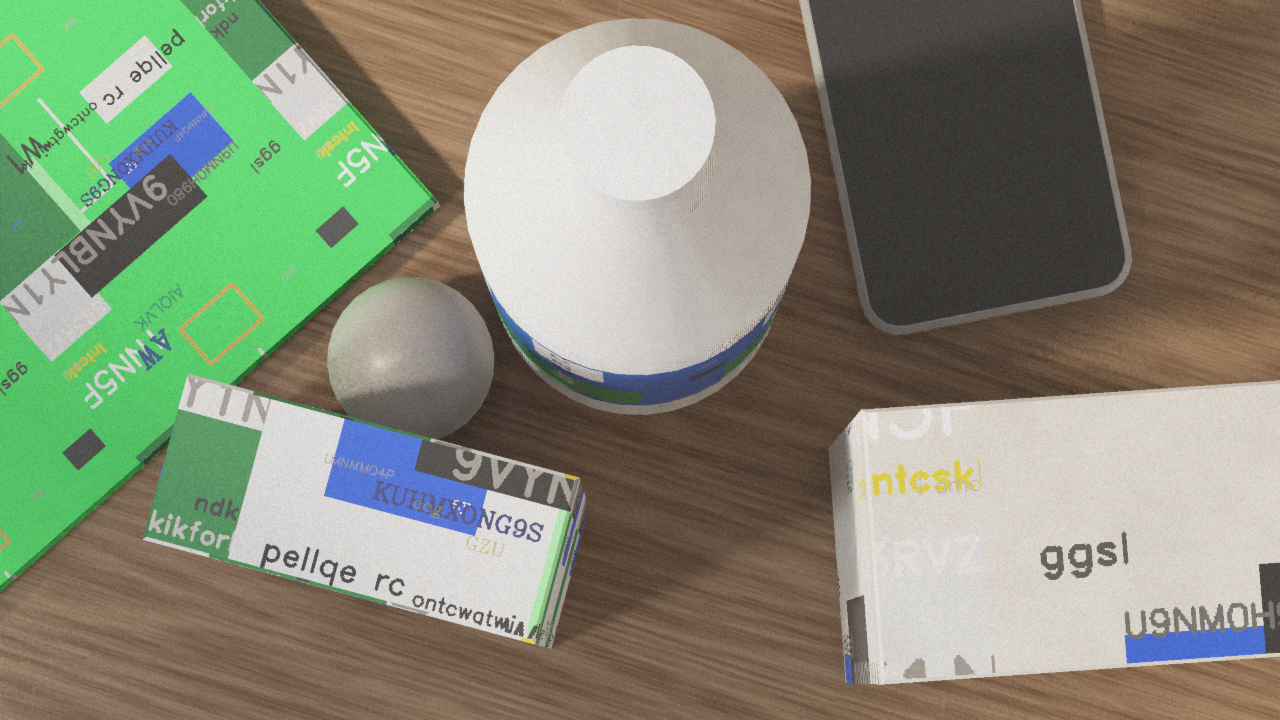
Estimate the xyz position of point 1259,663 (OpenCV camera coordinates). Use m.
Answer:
(0.161, 0.079, 1.116)

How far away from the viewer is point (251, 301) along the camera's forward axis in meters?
1.11

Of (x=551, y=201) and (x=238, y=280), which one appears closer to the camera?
(x=551, y=201)

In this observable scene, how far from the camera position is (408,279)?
1095mm

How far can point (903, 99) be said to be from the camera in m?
1.12

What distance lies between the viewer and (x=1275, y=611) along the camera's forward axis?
3.120ft

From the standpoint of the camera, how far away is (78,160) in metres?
1.11

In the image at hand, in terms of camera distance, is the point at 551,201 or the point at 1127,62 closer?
the point at 551,201

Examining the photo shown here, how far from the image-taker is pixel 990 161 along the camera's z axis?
3.666 ft

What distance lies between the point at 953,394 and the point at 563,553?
0.18m

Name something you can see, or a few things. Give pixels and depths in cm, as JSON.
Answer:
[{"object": "box", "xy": [368, 511], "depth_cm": 94.2}]

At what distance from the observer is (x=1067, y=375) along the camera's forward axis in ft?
3.68

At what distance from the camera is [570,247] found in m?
0.90

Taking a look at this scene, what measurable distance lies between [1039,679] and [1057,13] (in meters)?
0.17

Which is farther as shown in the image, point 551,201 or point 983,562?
point 983,562

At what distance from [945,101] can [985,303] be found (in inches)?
2.12

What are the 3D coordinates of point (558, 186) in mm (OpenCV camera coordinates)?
(-17, -36, 889)

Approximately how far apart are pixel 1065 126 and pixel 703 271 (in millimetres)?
237
